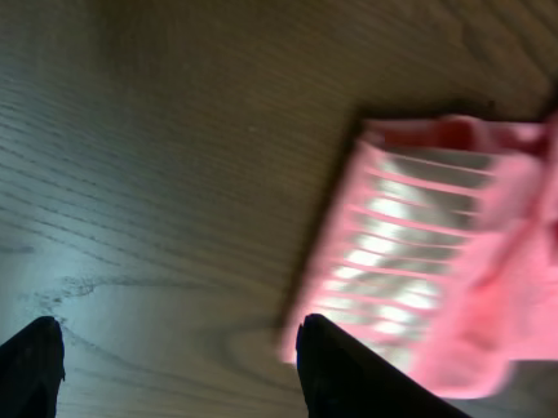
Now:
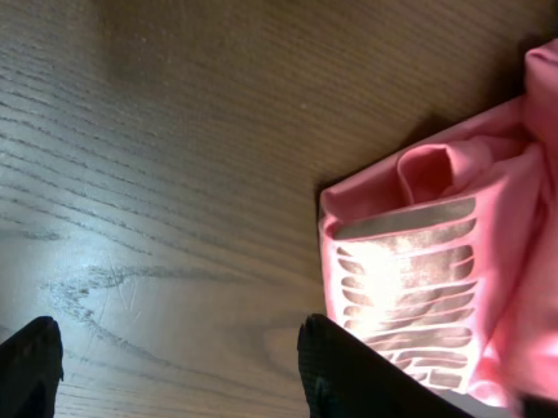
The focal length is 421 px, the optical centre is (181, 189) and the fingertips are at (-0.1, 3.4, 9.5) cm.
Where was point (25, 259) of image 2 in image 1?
[1, 272]
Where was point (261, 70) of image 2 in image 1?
[211, 98]
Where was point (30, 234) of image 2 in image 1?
[6, 248]
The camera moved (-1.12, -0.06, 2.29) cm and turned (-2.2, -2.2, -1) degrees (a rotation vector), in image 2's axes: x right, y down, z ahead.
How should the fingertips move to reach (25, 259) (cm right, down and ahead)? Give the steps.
In image 1: (1, 272)
Lens distortion: small
With the camera's turn undone = (1, 272) rotated by (2.2, 2.2, 1) degrees = (20, 251)
Parallax in y = 251 - 259 = -8 px, too small to triangulate
Depth by eye ~ 20.7 cm
Right of the camera = (x - centre x) * depth / focal length = (25 - 181) * 20.7 / 421 = -7.7 cm
Down from the camera = (y - centre y) * depth / focal length = (259 - 189) * 20.7 / 421 = 3.4 cm
From the fingertips = (right, down, depth) - fingertips = (-7.7, 3.4, 20.7) - (-0.1, 3.4, 9.5) = (-7.6, 0.0, 11.2) cm
Would the fingertips close on that exact spot? no
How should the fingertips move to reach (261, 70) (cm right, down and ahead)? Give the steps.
In image 1: (211, 98)
Lens distortion: small
With the camera's turn undone = (211, 98) rotated by (2.2, 2.2, 1) degrees = (229, 81)
Parallax in x = 229 - 261 = -32 px
Pixels from centre = 229 - 181 = 48 px
Depth = (focal length * move right - pixels from centre * move ahead) / parallax = (421 * (-1.12) - 48 * 2.29) / (-32) = (-471.52 - 109.92) / (-32) = -581.44 / (-32) = 18.2 cm
Right of the camera = (x - centre x) * depth / focal length = (261 - 181) * 18.2 / 421 = 3.5 cm
Down from the camera = (y - centre y) * depth / focal length = (70 - 189) * 18.2 / 421 = -5.1 cm
From the fingertips = (right, down, depth) - fingertips = (3.5, -5.1, 18.2) - (-0.1, 3.4, 9.5) = (3.6, -8.5, 8.7) cm
Would the fingertips close on that exact spot? no
